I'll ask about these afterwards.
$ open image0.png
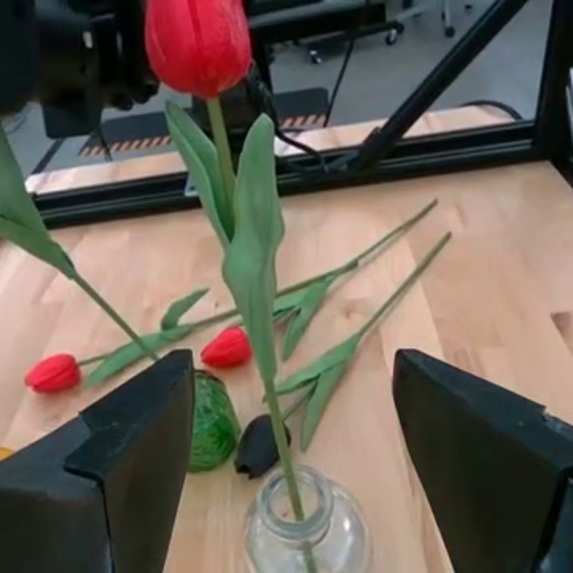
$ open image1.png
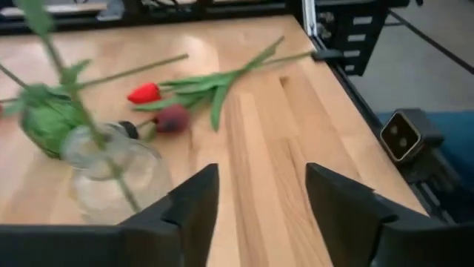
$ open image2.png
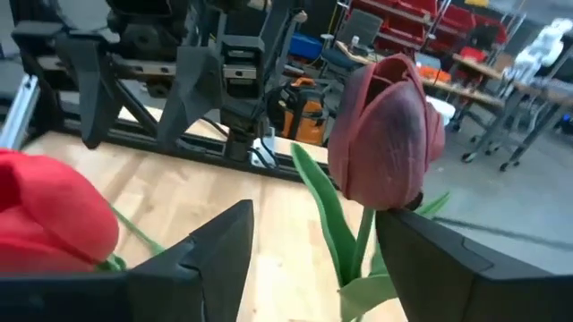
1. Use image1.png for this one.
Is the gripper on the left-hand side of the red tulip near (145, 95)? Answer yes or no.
No
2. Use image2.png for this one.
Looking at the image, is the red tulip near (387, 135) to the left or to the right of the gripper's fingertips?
right
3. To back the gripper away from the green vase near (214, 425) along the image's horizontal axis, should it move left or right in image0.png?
right
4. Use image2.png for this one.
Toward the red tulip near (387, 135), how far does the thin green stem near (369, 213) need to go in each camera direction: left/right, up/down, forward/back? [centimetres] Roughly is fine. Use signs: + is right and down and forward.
0, -3, -2
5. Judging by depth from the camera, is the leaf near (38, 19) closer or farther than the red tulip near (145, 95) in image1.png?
closer
